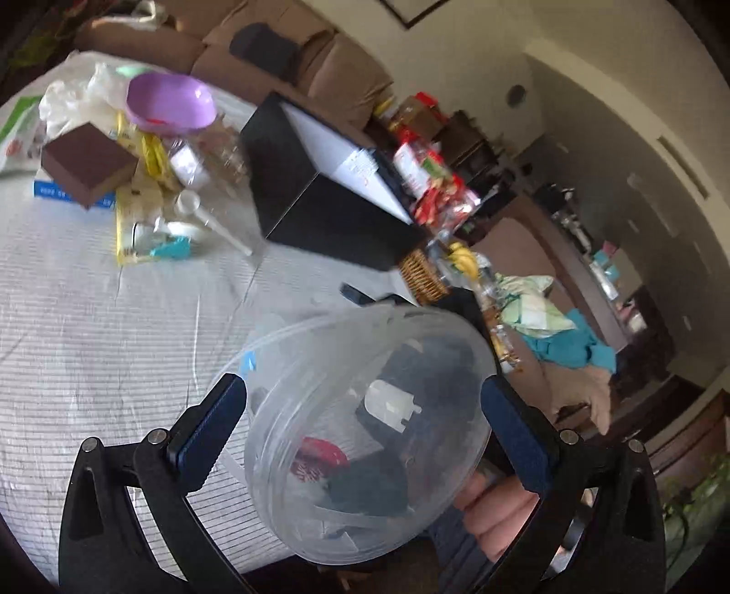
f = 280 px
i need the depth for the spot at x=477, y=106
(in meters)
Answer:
about 2.284 m
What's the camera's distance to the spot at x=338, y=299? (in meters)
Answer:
about 0.397 m
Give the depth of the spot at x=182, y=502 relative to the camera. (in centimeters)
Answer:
about 4.1 cm
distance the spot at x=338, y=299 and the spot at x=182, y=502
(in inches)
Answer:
about 14.1 in
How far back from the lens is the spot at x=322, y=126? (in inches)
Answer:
about 21.8 in
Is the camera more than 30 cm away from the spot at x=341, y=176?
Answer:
yes
